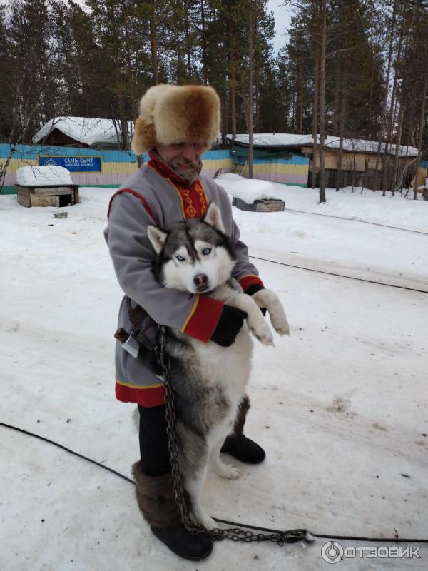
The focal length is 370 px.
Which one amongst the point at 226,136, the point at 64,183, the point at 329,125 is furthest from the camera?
the point at 329,125

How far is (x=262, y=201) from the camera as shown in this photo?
12828 millimetres

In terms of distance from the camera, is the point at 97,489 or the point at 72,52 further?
the point at 72,52

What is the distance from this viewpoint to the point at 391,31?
1925cm

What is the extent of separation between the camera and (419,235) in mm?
10078

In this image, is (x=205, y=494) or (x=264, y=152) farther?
(x=264, y=152)

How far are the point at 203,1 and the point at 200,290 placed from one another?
89.8 feet

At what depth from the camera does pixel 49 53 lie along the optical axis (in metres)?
12.9

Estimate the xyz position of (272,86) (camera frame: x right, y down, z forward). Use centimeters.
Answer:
(468, -1584, 2939)

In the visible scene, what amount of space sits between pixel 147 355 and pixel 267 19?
26635 mm

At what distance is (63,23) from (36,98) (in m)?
3.69

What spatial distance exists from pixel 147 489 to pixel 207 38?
88.3ft

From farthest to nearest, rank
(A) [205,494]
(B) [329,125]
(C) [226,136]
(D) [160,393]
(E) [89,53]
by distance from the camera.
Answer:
(B) [329,125]
(C) [226,136]
(E) [89,53]
(A) [205,494]
(D) [160,393]

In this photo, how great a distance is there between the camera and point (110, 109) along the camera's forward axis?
82.0 ft

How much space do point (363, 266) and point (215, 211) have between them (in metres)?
6.29

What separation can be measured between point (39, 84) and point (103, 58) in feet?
23.6

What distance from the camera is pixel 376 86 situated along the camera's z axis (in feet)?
87.2

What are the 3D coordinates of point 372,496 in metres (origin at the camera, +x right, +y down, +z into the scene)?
(1.01, 1.34, 2.35)

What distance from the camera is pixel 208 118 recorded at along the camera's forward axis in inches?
75.6

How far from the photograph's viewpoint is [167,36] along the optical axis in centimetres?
1698

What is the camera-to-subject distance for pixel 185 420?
6.42ft

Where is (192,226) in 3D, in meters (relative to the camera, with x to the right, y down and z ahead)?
(-0.10, -0.29, 1.82)

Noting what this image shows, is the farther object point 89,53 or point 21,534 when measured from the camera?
point 89,53
